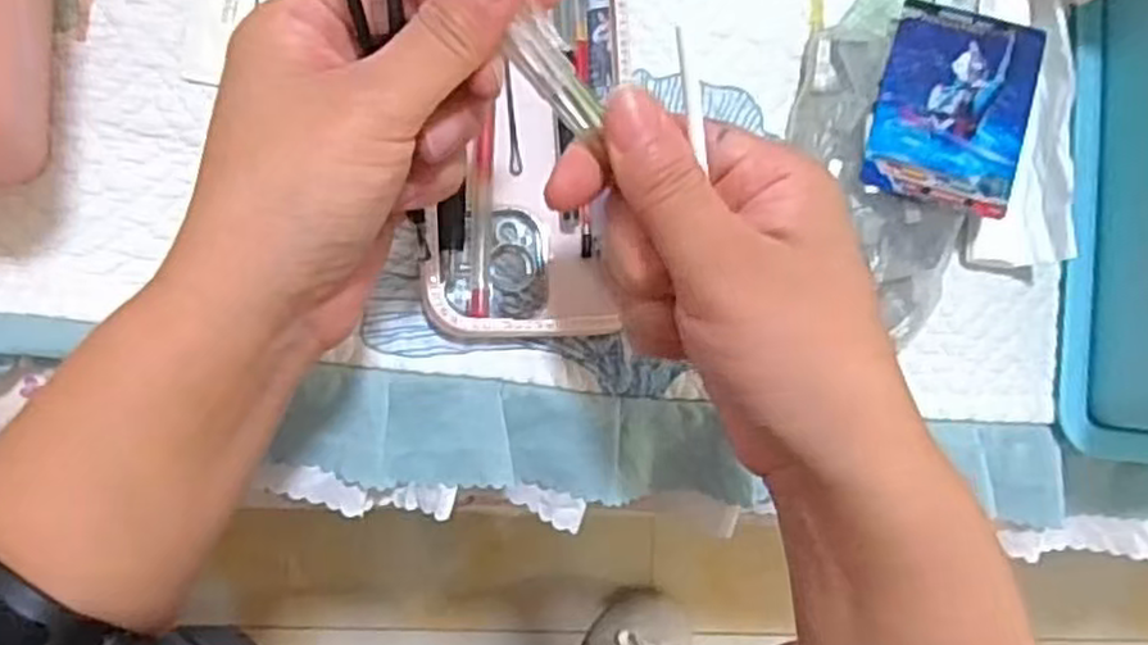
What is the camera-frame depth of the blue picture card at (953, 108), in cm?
36.5
